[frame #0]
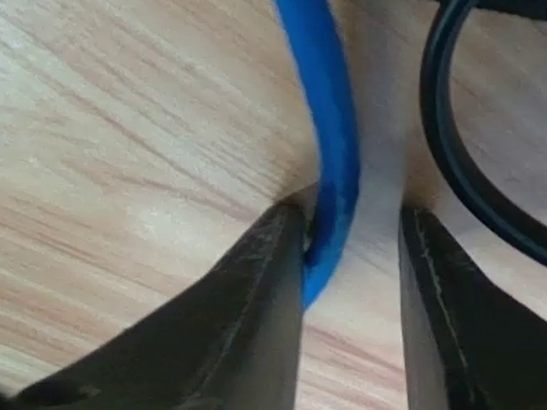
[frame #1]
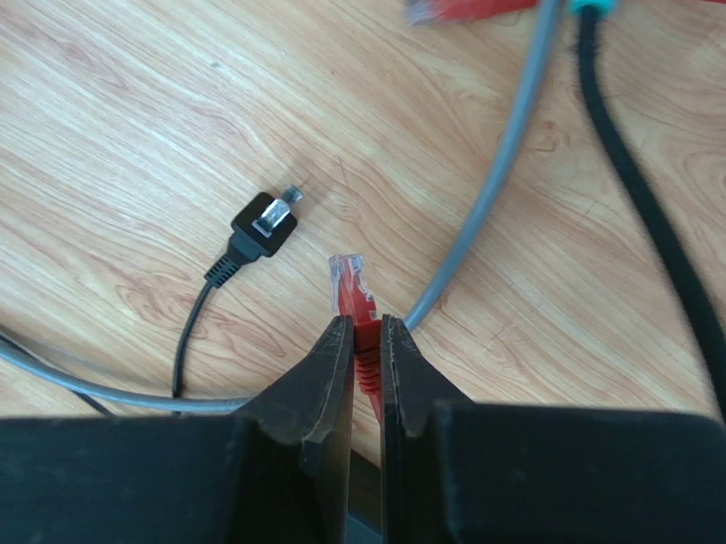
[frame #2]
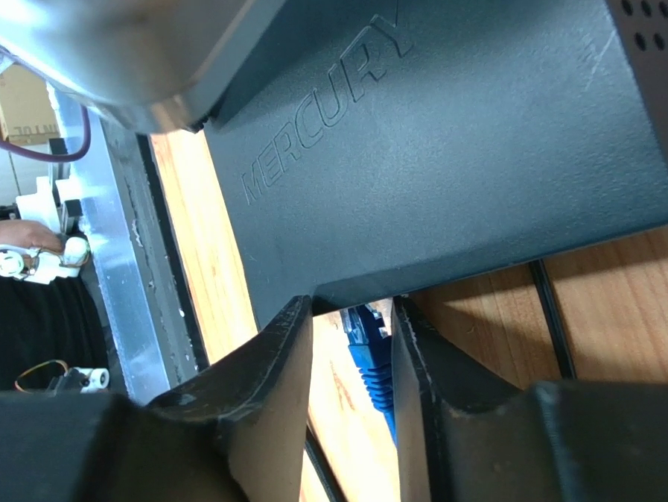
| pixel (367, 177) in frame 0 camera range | 138 mm |
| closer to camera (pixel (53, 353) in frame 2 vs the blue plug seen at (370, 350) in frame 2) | the blue plug seen at (370, 350) in frame 2 |
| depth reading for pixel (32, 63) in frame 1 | 191 mm |
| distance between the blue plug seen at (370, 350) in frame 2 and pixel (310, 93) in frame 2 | 73 mm |
